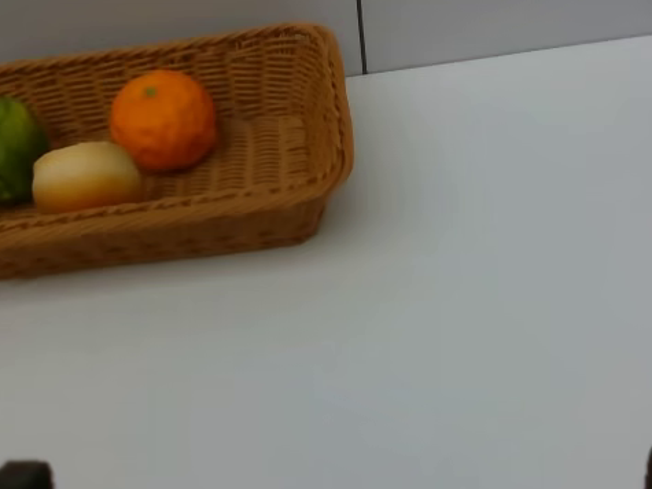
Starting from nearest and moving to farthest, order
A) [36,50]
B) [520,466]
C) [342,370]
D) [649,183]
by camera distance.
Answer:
1. [520,466]
2. [342,370]
3. [649,183]
4. [36,50]

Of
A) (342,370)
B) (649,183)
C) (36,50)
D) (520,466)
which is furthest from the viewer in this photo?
(36,50)

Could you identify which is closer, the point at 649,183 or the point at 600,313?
the point at 600,313

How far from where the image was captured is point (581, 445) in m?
0.414

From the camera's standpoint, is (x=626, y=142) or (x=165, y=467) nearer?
(x=165, y=467)

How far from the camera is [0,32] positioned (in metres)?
0.635

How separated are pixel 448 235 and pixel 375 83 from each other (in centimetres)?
19.3

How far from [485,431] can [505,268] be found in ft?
0.397

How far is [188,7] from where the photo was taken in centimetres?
62.9

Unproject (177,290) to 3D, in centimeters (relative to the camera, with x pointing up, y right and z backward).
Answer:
(-3.0, -9.6, -53.4)

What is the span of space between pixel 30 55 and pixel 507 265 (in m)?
0.399

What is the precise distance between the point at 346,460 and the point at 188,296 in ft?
0.538

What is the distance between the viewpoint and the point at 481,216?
0.549m

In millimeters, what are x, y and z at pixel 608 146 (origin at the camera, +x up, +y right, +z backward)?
(68, 197, -586)

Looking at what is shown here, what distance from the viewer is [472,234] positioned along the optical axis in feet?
1.763

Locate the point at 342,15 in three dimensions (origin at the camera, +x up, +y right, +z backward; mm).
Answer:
(173, 12, -643)

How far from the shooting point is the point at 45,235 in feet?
1.597

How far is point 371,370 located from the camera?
0.466 m

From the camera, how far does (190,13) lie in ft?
2.075

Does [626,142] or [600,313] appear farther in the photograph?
[626,142]

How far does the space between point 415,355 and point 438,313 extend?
0.111ft

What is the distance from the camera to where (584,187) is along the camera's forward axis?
0.556m

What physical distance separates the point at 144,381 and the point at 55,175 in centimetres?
13.7
